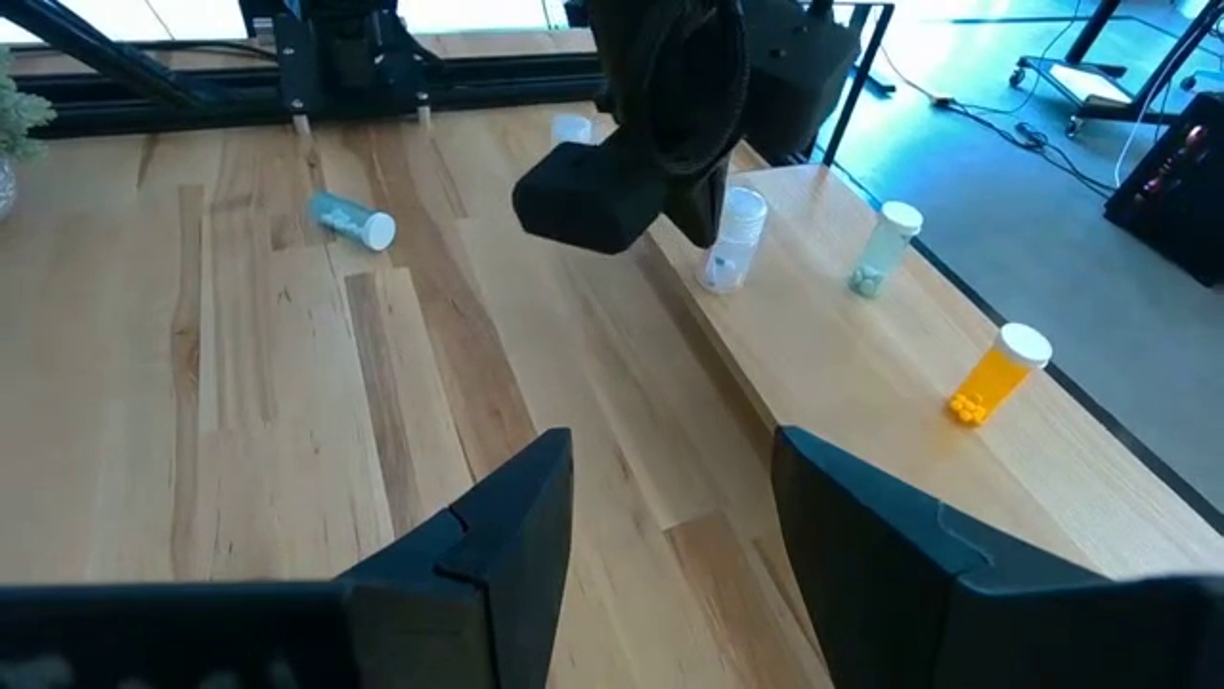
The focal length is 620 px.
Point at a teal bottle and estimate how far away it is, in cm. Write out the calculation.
Location: (880, 249)
Edge pixels: (866, 297), (907, 203)
Size in pixels = √((907 − 866)² + (297 − 203)²) = 103 px
True size ≈ 6.8 cm
Distance from the camera = focal length × true size / size in pixels = 620 × 6.8 / 103 = 40.9 cm
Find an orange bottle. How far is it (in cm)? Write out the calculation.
Location: (997, 376)
Edge pixels: (953, 415), (1037, 331)
Size in pixels = √((1037 − 953)² + (415 − 331)²) = 119 px
True size ≈ 6.7 cm
Distance from the camera = focal length × true size / size in pixels = 620 × 6.7 / 119 = 34.9 cm
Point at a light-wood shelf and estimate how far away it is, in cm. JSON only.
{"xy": [825, 364], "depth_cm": 37.8}
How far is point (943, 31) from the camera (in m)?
3.750
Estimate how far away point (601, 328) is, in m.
0.437
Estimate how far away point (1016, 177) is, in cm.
266.1
